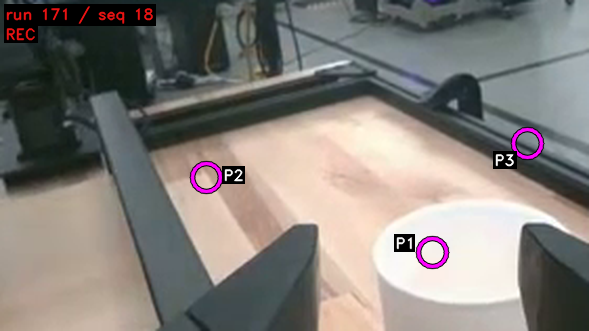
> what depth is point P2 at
66.0 centimeters.
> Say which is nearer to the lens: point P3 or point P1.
Point P1.
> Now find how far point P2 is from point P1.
36.9 centimeters.
